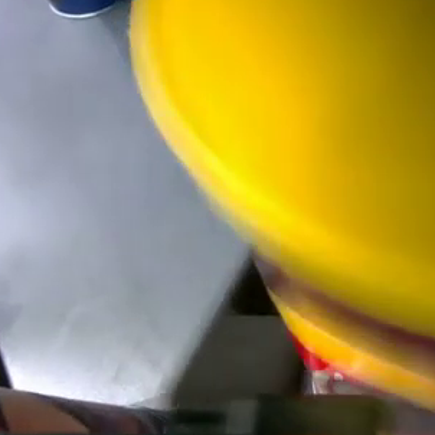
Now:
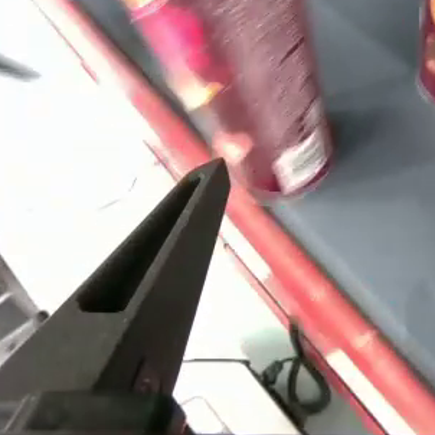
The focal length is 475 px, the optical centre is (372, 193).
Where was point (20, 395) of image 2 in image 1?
on the gripper
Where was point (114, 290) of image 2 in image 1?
on the gripper
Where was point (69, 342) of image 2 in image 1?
on the gripper
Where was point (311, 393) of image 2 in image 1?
out of view
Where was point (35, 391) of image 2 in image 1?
on the gripper
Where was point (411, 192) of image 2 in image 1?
out of view
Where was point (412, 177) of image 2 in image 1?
out of view
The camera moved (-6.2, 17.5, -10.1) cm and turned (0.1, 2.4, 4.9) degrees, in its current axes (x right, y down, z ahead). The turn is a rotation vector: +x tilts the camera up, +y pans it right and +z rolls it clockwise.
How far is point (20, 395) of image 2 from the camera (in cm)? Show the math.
Same point in image 1: it moves with the camera, so can't triangulate
Estimated depth ≈ 6.4 cm
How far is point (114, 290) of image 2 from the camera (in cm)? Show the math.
Same point in image 1: it moves with the camera, so can't triangulate
Estimated depth ≈ 8.4 cm
